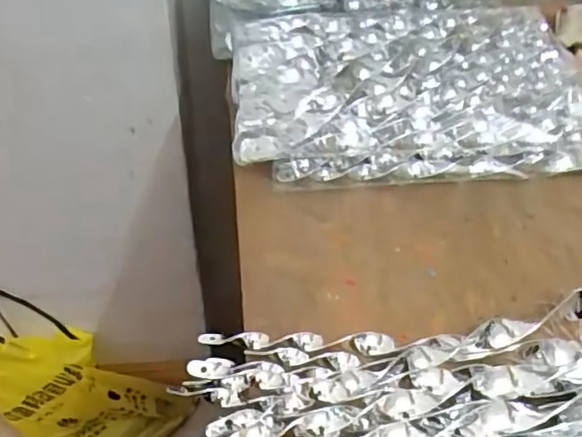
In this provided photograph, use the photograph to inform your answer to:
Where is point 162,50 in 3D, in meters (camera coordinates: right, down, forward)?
(-0.133, -0.170, 0.679)

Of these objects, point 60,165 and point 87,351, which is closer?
point 60,165

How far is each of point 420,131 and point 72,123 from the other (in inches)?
16.60

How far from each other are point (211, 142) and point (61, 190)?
0.228 m

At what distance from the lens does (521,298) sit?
1.556 ft

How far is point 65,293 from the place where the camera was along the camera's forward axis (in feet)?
3.074

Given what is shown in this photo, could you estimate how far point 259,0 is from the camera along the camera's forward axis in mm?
637

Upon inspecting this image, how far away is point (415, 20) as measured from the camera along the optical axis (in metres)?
0.637

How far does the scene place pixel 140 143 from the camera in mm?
784

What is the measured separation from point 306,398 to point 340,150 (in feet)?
0.787

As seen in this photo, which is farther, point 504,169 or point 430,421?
point 504,169

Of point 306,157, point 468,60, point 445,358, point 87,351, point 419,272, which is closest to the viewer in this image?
point 445,358

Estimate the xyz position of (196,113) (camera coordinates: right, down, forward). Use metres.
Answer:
(-0.132, -0.142, 0.907)

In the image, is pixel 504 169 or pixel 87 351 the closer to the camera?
pixel 504 169

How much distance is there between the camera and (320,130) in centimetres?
53.5

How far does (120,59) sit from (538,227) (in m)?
0.457

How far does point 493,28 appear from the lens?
631 mm

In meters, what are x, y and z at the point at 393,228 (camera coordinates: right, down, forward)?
(0.085, 0.010, 0.509)

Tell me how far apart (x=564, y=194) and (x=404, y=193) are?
0.144 m

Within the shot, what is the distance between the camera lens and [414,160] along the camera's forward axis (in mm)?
559

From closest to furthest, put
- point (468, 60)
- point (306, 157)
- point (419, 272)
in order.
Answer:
point (419, 272), point (306, 157), point (468, 60)

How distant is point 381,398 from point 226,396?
9.5 cm

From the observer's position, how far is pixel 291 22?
2.074 feet
